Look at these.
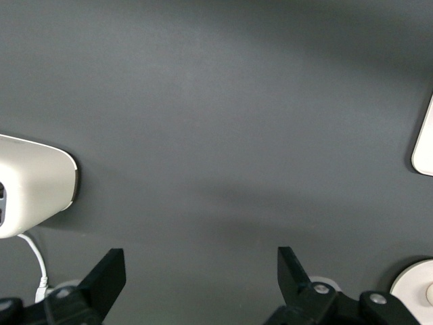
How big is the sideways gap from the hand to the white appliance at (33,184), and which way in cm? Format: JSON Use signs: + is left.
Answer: {"left_cm": 27.5}
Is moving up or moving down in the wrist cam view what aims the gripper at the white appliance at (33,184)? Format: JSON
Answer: {"estimate": "up"}
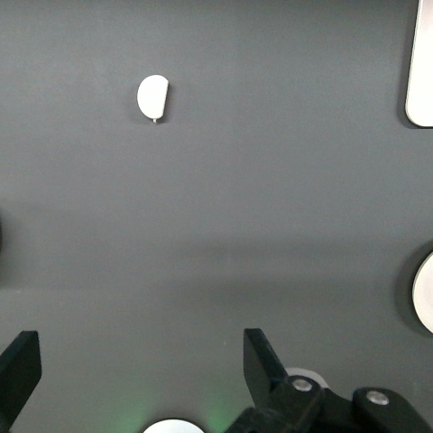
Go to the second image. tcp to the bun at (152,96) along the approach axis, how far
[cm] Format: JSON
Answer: {"estimate_cm": 38.5}
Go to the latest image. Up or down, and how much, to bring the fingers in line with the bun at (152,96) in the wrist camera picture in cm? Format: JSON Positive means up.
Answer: {"up_cm": 21.7}
